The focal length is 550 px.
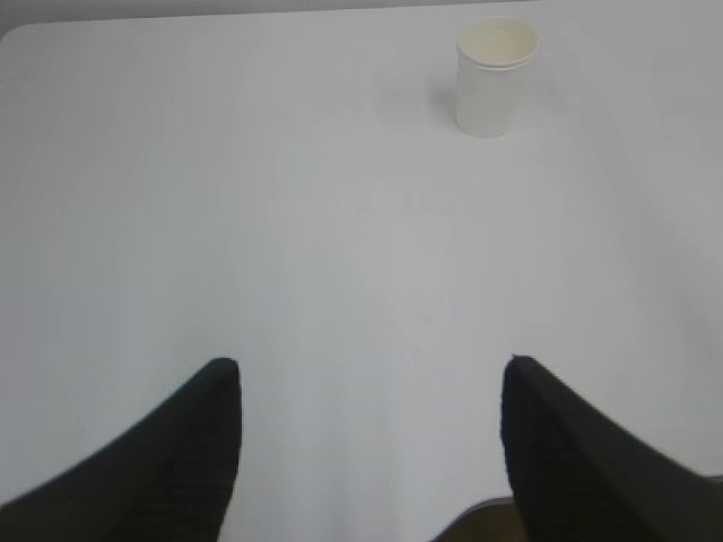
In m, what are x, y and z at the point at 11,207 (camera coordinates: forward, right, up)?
(0.480, -0.299, 0.039)

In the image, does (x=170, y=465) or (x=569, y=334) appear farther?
(x=569, y=334)

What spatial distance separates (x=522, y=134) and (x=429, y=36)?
18.7cm

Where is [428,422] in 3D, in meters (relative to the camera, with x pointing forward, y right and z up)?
(0.360, 0.043, -0.110)

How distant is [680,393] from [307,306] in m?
0.260

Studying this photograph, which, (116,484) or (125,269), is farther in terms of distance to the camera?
(125,269)

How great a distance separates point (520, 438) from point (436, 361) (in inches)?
11.23

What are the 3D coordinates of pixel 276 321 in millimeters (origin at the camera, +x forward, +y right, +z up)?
(408, -63, -50)

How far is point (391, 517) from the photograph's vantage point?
12.83 inches

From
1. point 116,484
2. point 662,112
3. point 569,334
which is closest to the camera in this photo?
point 116,484

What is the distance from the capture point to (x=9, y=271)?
17.23 inches

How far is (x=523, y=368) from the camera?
4.24 inches

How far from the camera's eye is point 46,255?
0.447 m

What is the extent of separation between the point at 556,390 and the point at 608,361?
32.1 centimetres

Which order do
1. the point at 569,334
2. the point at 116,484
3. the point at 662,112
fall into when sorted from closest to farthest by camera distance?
1. the point at 116,484
2. the point at 569,334
3. the point at 662,112

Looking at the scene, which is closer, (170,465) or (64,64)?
(170,465)

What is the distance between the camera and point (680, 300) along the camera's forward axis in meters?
0.415

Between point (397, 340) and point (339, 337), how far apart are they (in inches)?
1.63

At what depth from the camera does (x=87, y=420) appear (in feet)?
1.191

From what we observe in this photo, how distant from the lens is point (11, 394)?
374 mm

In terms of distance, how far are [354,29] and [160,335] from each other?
1.398 ft

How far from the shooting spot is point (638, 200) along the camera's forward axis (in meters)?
0.479

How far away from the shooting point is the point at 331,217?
1.543ft
